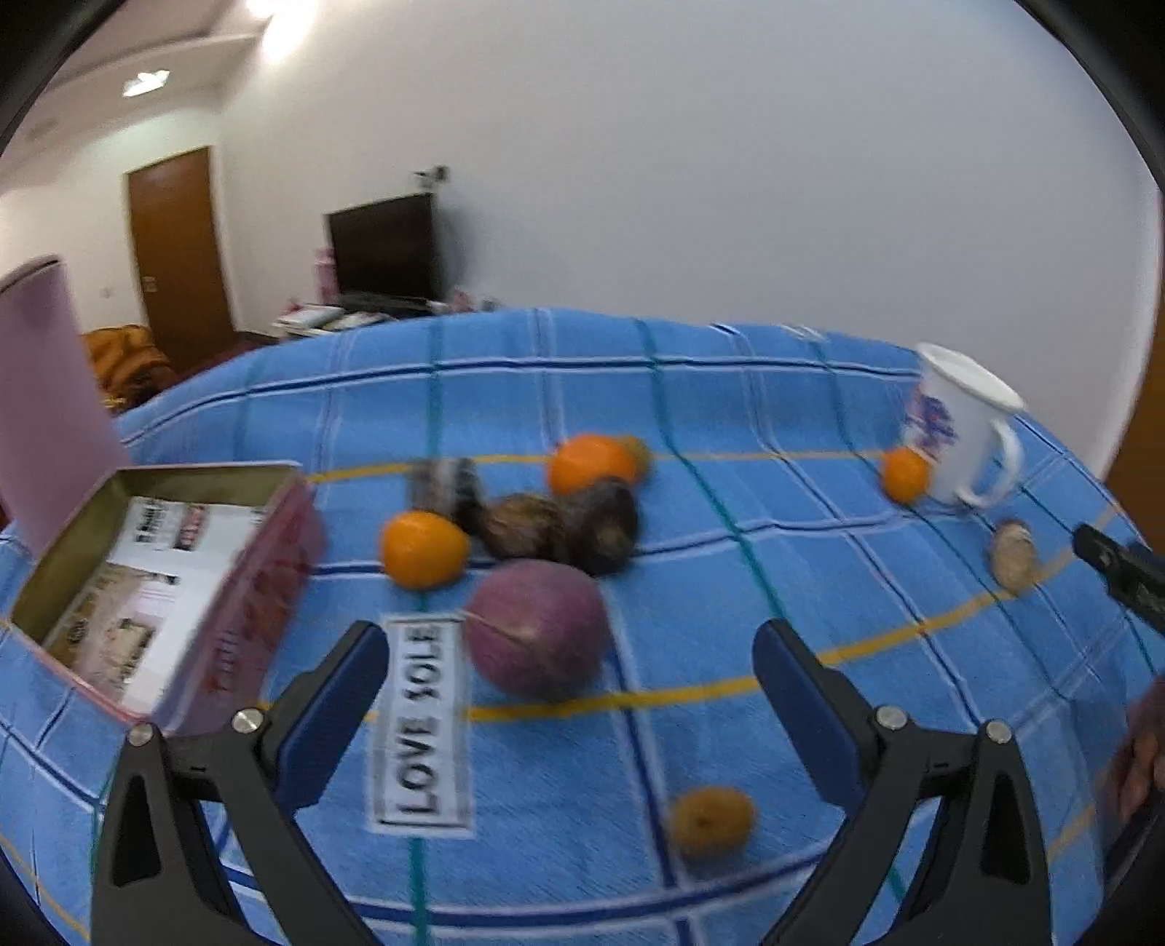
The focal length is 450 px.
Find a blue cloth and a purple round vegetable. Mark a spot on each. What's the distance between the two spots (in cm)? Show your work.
Blue cloth: pixel (764, 582), depth ≈ 19.4 cm
Purple round vegetable: pixel (534, 625), depth ≈ 12.8 cm
Difference across the image ≈ 10.2 cm
Depth difference = 19.4 − 12.8 = 6.6 cm
Total distance = √(difference across the image² + depth difference²) = √(10.2² + 6.6²) = 12.1 cm
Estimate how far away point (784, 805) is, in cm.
11.3
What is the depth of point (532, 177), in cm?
121.1
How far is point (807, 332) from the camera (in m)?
0.335
